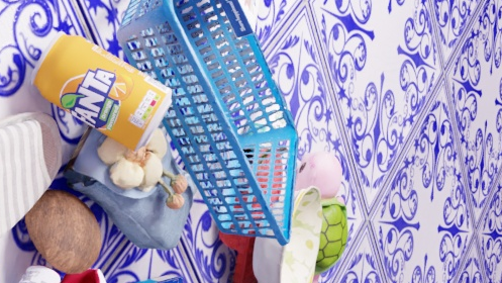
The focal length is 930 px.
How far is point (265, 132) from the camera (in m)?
1.373
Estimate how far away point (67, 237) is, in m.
1.022
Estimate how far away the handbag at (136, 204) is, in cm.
110.6
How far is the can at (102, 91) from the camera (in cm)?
101.0
